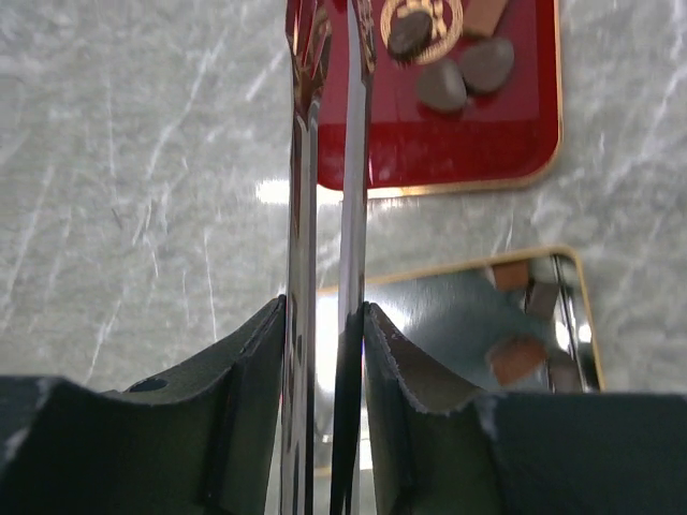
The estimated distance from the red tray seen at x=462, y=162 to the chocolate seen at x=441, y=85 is 5.2 cm.
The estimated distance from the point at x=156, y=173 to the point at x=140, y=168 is 1.5 cm.
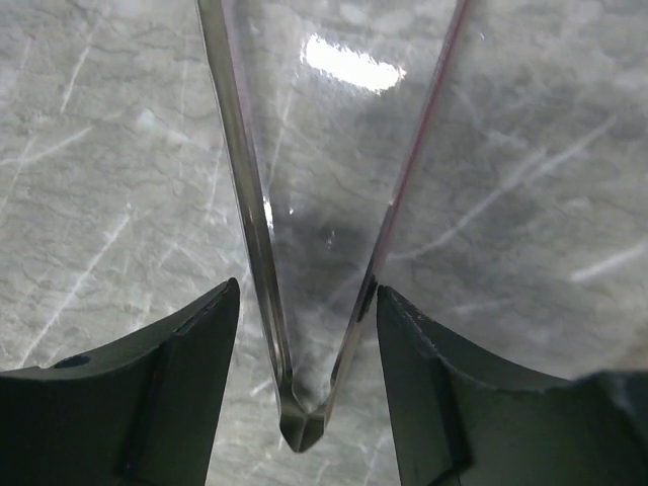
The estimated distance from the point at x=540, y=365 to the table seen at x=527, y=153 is 8.6 cm.
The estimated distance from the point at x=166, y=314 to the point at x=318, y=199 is 9.5 cm.
